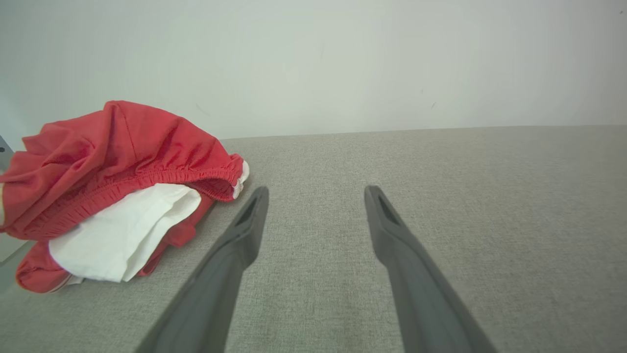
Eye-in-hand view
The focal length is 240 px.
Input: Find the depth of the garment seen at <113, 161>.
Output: 8.3 in
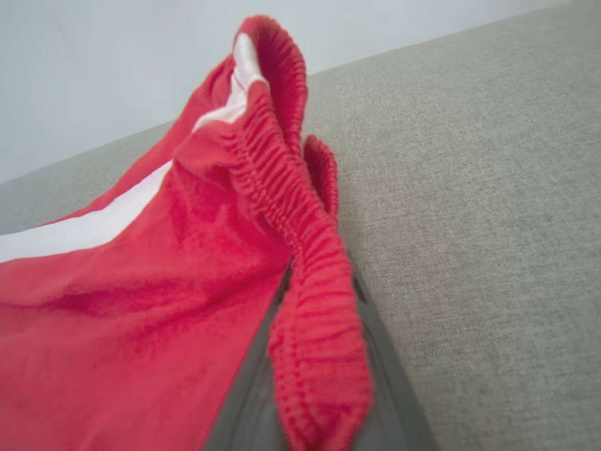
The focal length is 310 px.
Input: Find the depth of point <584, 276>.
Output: 3.7 in
